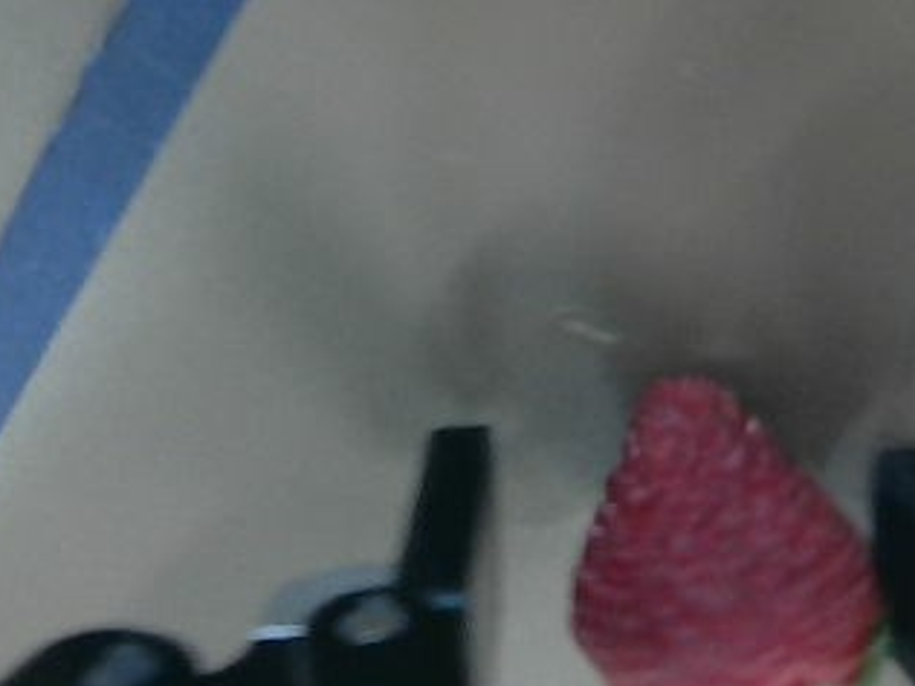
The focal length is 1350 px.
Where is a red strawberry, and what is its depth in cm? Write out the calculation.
Location: (728, 594)
Endpoints: (604, 674), (813, 482)
Size in the image = √((813 - 604)² + (674 - 482)²) = 284 px
Actual size ≈ 2.9 cm
Distance from the camera = focal length × actual size / size in the image = 1350 × 2.9 / 284 = 13.8 cm
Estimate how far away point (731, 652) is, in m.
0.131
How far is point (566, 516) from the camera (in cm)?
15.7
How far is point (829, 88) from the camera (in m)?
0.116
